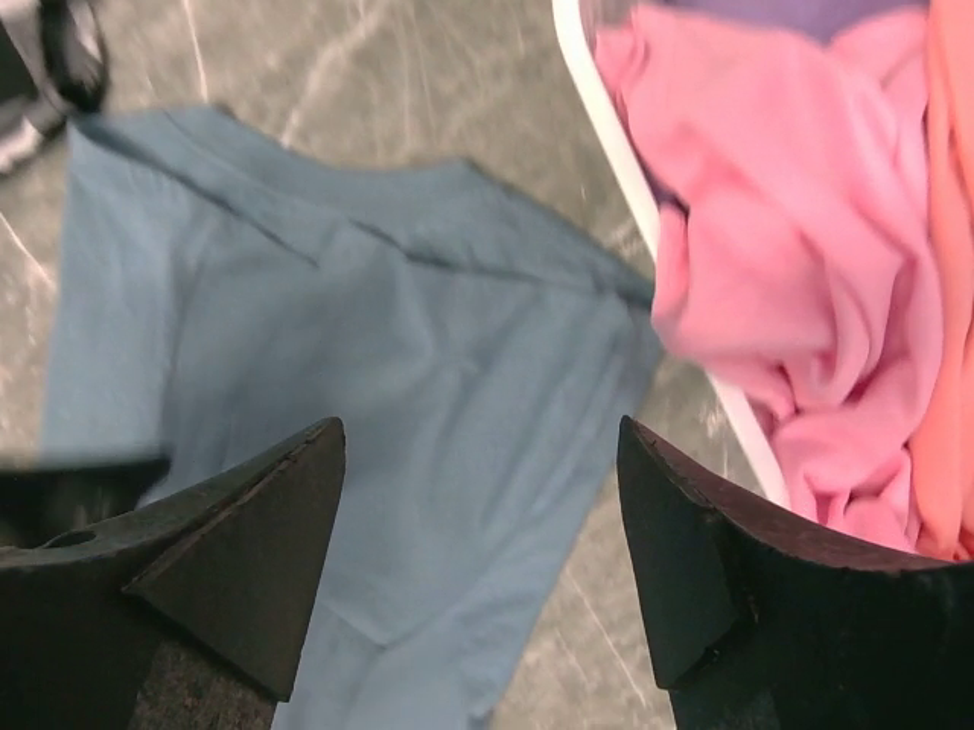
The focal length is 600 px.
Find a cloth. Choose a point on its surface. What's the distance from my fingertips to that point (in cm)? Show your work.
Where the fingertips would meet: at (477, 436), depth ~ 14.9 cm
Cloth: at (254, 292), depth ~ 33.6 cm
Forward = object depth - fingertip depth = 33.6 - 14.9 = 18.7 cm
Right of the fingertips ~ -13.2 cm
Down from the fingertips ~ -5.8 cm
Total distance = sqrt(forward**2 + right**2 + down**2) = sqrt(18.7**2 + (-13.2)**2 + (-5.8)**2) = 23.6 cm
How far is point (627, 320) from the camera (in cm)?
32.0
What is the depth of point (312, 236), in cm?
33.2
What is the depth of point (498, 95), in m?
0.319
